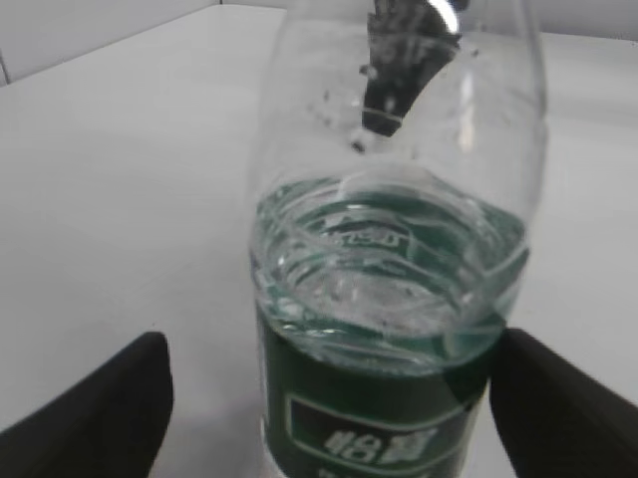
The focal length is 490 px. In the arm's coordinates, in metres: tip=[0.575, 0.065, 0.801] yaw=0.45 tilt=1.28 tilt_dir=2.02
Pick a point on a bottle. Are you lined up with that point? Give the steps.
Bottle: pixel (371, 367)
Where the gripper would land if it went straight down: (326, 470)
Gap right in the picture ≈ 0.007 m
Gap up in the picture ≈ -0.015 m (measured in the arm's xy plane; from this camera angle, the point appears above the landing spot)
Picture right, in the arm's axes = (cos(yaw), sin(yaw)) = (cos(0.45), sin(0.45)) = (0.900, 0.435)
Picture up, in the arm's axes = (-sin(yaw), cos(yaw)) = (-0.435, 0.900)
Move = gap right · picture right + gap up · picture up = 0.007 · (0.900, 0.435) + (-0.015) · (-0.435, 0.900) = (0.013, -0.010) m
Target = tip + move = (0.575, 0.065) + (0.013, -0.010) = (0.588, 0.055) m
Length of the move = √(0.013² + (-0.010)²) = 0.016 m
Lined up (within 0.02 m)? 0.016 < 0.02, so yes
